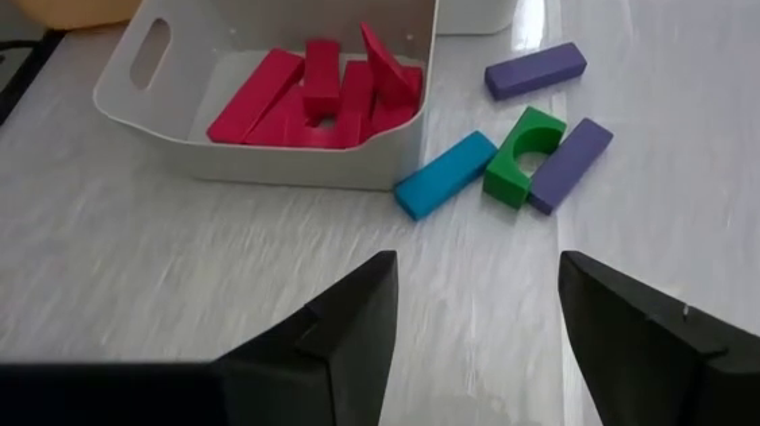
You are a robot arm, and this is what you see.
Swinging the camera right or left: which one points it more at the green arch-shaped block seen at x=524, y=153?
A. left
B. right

B

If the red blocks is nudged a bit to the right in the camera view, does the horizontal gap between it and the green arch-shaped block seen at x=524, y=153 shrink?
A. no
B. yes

B

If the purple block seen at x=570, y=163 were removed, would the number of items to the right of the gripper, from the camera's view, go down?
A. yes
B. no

A

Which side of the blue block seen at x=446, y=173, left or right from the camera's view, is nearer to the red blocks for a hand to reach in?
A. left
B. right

A

